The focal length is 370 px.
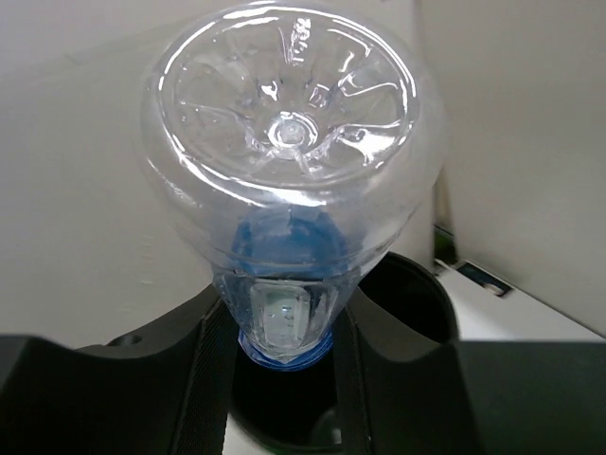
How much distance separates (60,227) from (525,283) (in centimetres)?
70.4

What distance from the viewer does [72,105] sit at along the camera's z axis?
0.395m

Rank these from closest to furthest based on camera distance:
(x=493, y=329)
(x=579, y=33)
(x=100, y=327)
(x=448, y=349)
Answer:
(x=448, y=349) → (x=579, y=33) → (x=100, y=327) → (x=493, y=329)

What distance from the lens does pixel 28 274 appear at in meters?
0.453

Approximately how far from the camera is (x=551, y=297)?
1.929ft

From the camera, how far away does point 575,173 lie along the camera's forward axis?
1.463ft

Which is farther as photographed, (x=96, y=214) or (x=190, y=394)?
(x=96, y=214)

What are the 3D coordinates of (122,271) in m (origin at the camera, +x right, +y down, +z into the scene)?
(-0.249, 0.053, 0.508)

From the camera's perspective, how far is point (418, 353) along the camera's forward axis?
0.068m

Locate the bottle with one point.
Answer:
(289,152)

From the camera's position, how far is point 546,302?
0.607m

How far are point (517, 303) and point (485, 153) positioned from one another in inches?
10.73

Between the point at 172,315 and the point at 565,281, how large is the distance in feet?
2.042

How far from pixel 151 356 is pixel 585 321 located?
26.59 inches

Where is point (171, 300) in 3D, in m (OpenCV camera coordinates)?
(-0.200, 0.101, 0.562)

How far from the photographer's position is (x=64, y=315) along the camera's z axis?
1.640ft

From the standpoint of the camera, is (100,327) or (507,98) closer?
(507,98)

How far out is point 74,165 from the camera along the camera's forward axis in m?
0.422
